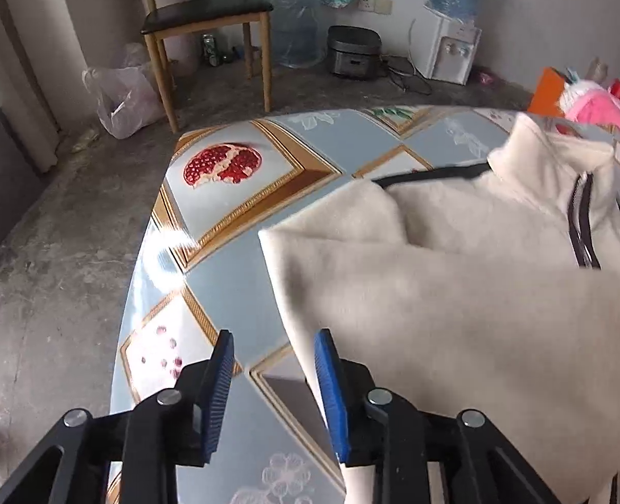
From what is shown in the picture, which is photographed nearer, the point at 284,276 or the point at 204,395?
the point at 204,395

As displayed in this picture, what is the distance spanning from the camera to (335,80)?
1248mm

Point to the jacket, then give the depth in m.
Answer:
(478, 269), 0.177 m

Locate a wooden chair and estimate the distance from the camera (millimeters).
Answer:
[206,18], 696 millimeters

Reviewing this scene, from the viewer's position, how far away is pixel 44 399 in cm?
48.2

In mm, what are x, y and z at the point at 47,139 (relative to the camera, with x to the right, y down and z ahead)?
(-995, -453, 841)

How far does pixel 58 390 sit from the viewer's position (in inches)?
19.77

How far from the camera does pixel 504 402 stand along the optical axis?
13.0 cm

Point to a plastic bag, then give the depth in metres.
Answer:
(119,94), 0.886 metres

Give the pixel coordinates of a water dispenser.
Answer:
[452, 42]

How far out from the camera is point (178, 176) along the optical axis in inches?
9.07

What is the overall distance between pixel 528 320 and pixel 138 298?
0.253 metres

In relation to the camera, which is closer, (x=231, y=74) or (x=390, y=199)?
(x=390, y=199)

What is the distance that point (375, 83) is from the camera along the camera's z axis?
49.85 inches

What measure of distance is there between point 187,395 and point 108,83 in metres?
1.207

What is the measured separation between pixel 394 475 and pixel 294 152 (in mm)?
227

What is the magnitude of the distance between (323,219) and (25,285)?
0.943 meters

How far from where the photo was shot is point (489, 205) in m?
0.207

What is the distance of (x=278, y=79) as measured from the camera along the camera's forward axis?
1229mm

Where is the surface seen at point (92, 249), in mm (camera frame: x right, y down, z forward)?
(-589, -10, 710)

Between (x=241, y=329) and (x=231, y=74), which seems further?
(x=231, y=74)
